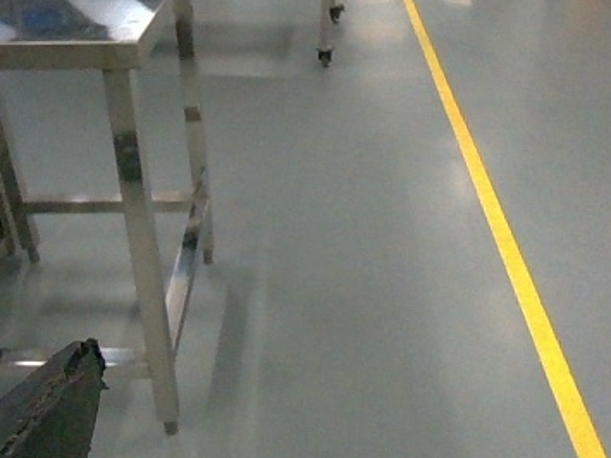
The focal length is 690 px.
Could you tell me how far apart the spot at (185, 410) and the spot at (217, 288) really are (metres)? Use a full sentence.
The 3D distance between the spot at (185, 410) and the spot at (217, 288) comes to 0.4 meters.
Could you tell me how far apart the spot at (195, 362) and the spot at (226, 441) really are (metres)? Use a full sentence.
The 3D distance between the spot at (195, 362) and the spot at (226, 441) comes to 0.2 meters.
Could you tell me how far apart the spot at (62, 319) and the spot at (150, 402) really are (metres)? Use a full sentence.
The 3D distance between the spot at (62, 319) and the spot at (150, 402) comes to 0.4 meters.
What distance separates the spot at (226, 441) from the camera (metres)? Use a full sentence.
Measured from the camera, the spot at (226, 441) is 1.3 meters away.
whats closer to the camera the spot at (62, 319) or the spot at (150, 402)
Use a full sentence.
Between the spot at (62, 319) and the spot at (150, 402), the one more in the foreground is the spot at (150, 402).
